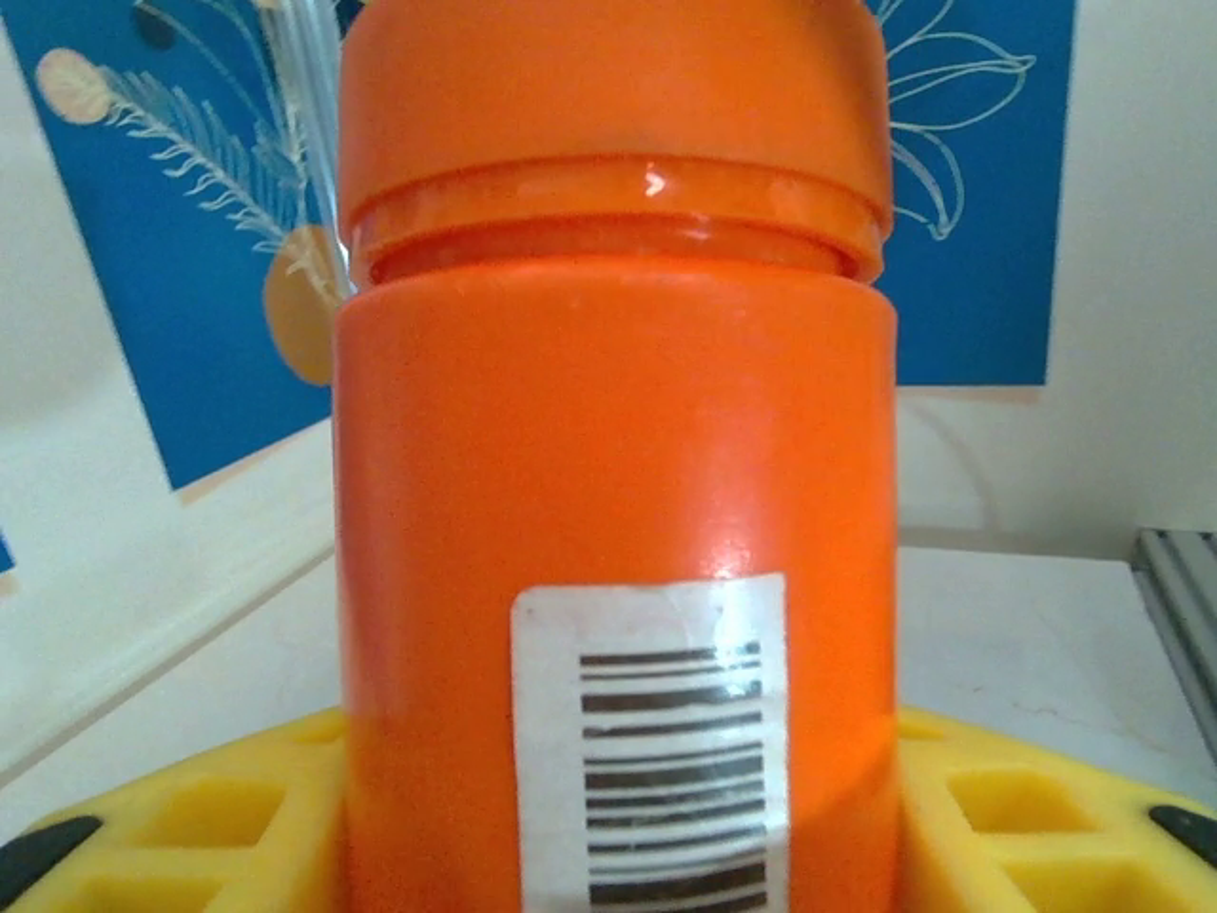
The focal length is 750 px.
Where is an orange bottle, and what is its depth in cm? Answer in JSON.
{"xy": [611, 533], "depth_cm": 4.9}
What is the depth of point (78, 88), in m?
0.544
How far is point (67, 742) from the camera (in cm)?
52.3
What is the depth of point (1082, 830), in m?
0.061
